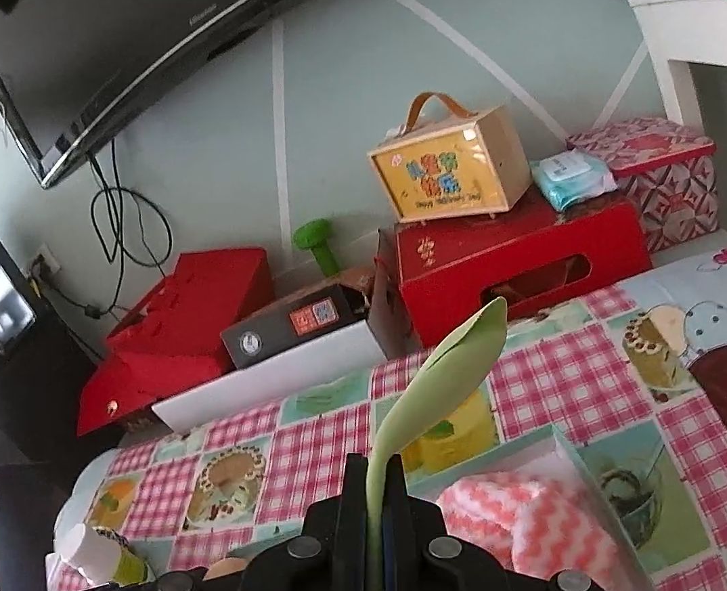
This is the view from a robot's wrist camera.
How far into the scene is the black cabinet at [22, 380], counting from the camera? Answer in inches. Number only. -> 26.9
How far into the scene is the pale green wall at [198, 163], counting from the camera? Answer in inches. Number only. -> 28.9
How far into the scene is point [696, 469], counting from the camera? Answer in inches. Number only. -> 7.8
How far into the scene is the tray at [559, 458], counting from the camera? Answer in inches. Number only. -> 10.3
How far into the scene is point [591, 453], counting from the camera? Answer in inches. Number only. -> 10.1
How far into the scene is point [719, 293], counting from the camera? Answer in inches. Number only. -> 11.5
